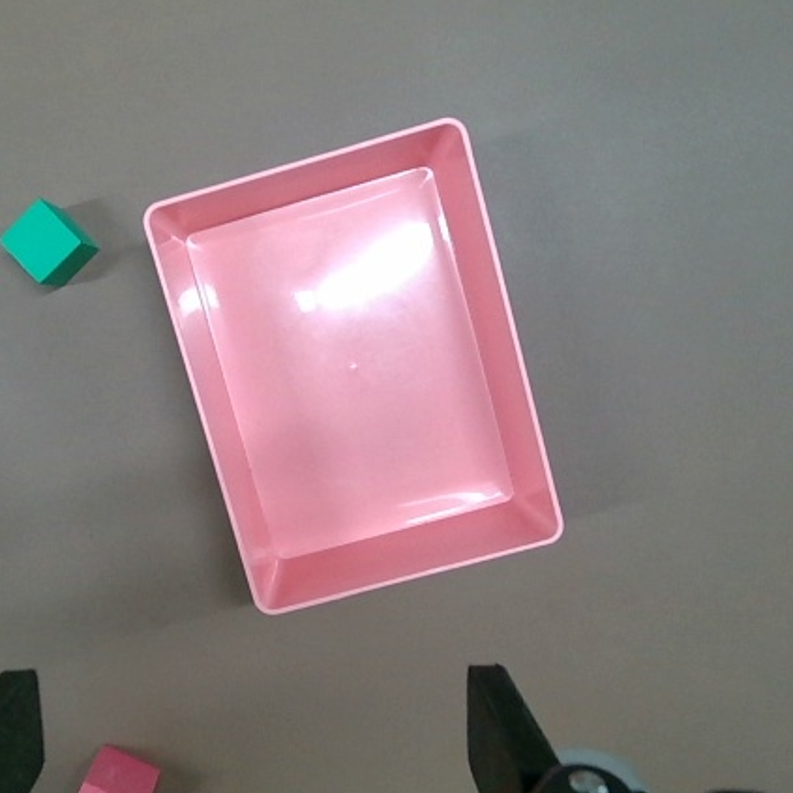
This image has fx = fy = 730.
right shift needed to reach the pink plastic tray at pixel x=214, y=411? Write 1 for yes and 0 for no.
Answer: 0
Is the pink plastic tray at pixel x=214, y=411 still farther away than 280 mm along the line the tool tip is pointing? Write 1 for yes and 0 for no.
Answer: 1
